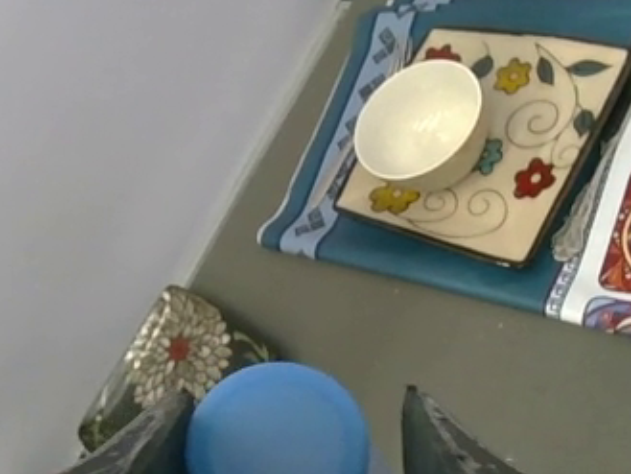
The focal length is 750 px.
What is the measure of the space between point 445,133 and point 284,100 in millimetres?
266

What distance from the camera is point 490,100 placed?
688 mm

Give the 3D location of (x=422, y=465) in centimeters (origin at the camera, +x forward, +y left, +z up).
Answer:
(12.0, -1.7, -3.7)

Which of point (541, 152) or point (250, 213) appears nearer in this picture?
point (541, 152)

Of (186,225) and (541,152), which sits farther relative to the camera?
(186,225)

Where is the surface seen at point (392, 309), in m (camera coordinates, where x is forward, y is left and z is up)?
(0.656, -0.067, -0.064)

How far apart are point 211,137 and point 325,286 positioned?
26.4cm

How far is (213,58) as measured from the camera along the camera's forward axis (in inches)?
33.45

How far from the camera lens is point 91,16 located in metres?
0.740

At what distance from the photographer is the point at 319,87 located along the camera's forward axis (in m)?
0.842

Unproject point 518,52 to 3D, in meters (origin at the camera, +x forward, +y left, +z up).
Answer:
(0.692, -0.183, 0.165)

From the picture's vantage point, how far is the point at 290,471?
124 millimetres

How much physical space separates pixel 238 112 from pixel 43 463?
0.457 m

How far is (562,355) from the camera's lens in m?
0.555

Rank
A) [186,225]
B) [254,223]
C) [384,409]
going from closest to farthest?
[384,409] → [254,223] → [186,225]

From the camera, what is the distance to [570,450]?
0.519 metres

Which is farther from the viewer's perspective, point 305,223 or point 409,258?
point 305,223

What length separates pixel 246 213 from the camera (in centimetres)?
81.2

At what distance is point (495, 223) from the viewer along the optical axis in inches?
24.50

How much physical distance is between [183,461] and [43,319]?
70.1 cm

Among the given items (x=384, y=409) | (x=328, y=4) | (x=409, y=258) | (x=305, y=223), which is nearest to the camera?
(x=384, y=409)

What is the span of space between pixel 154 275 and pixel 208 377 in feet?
0.608

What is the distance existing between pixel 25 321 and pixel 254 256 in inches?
9.56
